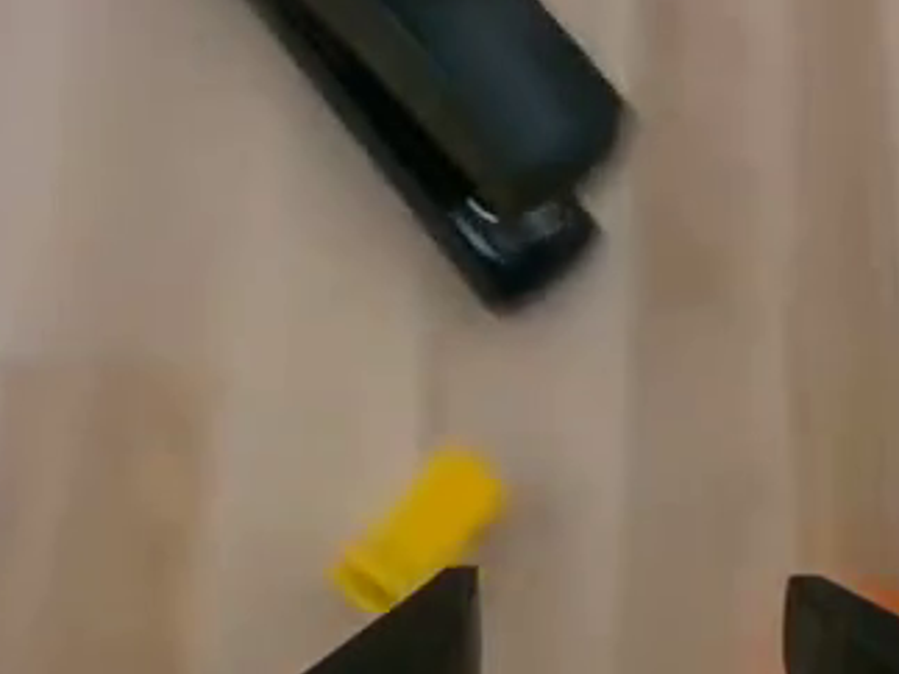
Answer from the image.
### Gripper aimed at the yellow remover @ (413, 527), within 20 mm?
Nope.

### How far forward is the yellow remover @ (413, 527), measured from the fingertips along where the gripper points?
Approx. 6.2 cm.

